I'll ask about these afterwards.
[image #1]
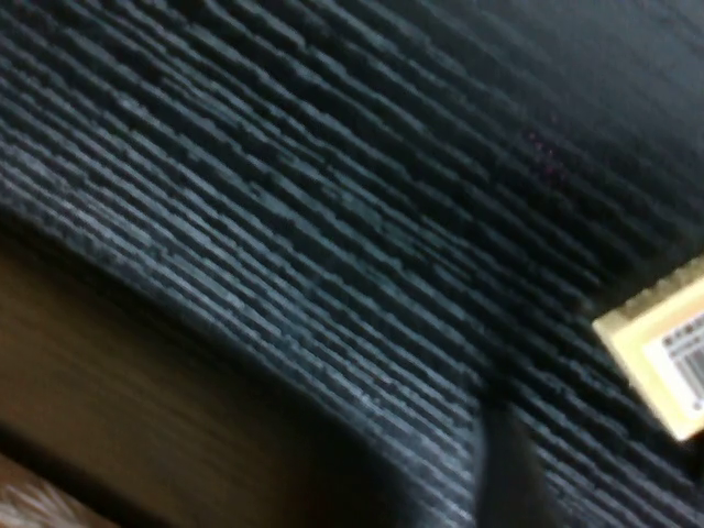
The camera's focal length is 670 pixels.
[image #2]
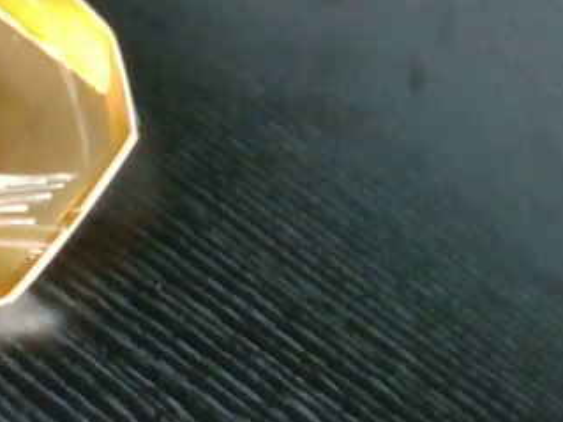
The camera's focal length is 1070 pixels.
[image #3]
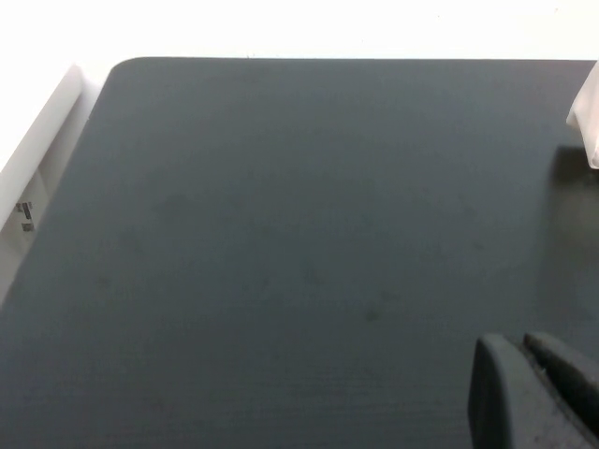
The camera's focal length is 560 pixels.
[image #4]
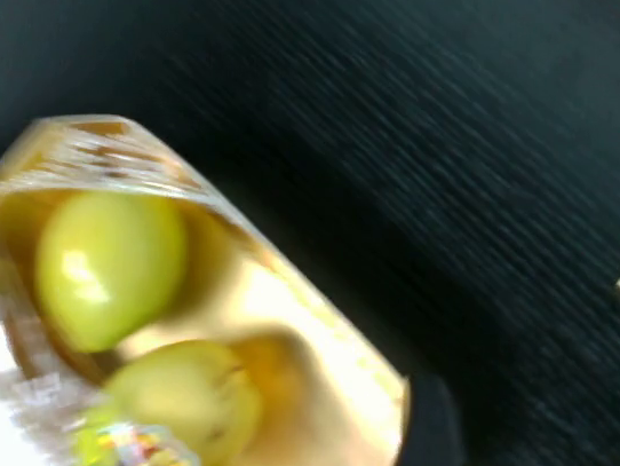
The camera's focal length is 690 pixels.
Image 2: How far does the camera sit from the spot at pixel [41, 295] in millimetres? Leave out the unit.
344

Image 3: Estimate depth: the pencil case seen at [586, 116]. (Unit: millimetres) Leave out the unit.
436

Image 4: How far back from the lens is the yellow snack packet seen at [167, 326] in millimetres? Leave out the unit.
281

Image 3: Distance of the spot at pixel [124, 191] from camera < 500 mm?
Yes

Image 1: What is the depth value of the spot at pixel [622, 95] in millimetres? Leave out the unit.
114

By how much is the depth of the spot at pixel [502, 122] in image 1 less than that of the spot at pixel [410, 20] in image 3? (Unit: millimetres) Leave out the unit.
452

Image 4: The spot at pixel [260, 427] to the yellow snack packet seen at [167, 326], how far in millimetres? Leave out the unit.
56

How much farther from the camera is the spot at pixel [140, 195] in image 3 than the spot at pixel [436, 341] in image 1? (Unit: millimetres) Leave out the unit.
275

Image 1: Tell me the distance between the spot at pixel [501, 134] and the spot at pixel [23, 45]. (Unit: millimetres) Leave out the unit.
87

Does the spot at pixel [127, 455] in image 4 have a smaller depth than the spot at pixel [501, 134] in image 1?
No

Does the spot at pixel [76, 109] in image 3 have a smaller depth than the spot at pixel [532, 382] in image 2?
No

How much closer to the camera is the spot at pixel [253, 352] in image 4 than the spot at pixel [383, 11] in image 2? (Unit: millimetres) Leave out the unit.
100

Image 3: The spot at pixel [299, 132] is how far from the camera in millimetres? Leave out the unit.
465

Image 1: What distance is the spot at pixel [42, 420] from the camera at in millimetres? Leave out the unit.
136

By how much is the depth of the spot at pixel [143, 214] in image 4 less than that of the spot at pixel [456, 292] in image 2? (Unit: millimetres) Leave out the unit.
99

